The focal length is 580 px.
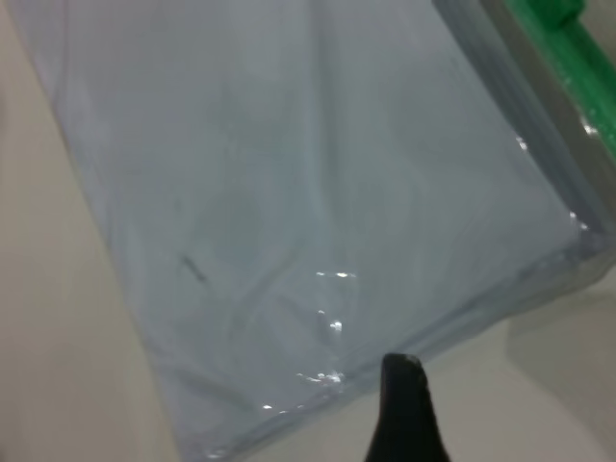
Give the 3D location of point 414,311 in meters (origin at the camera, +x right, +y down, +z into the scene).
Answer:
(0.032, 0.022, 0.170)

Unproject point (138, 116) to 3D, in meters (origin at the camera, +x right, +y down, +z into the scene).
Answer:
(-0.072, -0.052, 0.258)

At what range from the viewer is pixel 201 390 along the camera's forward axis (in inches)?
10.06

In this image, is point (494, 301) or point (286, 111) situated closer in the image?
point (494, 301)

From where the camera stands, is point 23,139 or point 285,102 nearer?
point 285,102

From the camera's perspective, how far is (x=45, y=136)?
32.3cm

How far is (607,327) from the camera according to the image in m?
0.135

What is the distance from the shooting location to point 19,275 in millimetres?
387

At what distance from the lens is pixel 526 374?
15.1 centimetres

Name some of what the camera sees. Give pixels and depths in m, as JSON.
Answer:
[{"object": "bag", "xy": [290, 192], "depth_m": 0.196}]

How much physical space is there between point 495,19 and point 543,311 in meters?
0.072

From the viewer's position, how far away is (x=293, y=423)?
0.714ft

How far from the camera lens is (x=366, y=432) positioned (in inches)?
7.61

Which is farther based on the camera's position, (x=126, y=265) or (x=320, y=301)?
(x=126, y=265)

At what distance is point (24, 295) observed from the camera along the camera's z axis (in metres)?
0.387

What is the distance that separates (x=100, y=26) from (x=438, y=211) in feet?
0.625

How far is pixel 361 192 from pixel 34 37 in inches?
9.11

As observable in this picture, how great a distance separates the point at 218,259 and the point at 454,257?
4.10 inches
